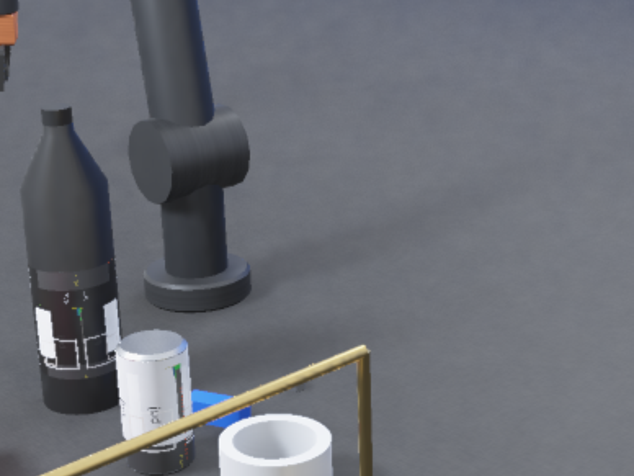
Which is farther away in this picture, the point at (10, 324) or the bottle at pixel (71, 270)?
The point at (10, 324) is further away.
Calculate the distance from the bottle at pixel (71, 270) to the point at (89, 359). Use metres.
Estimated: 0.10 meters.
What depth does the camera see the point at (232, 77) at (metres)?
Estimated at 2.89 meters.
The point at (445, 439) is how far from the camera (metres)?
1.32 meters or so.
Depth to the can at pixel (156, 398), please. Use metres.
The depth is 1.23 meters.
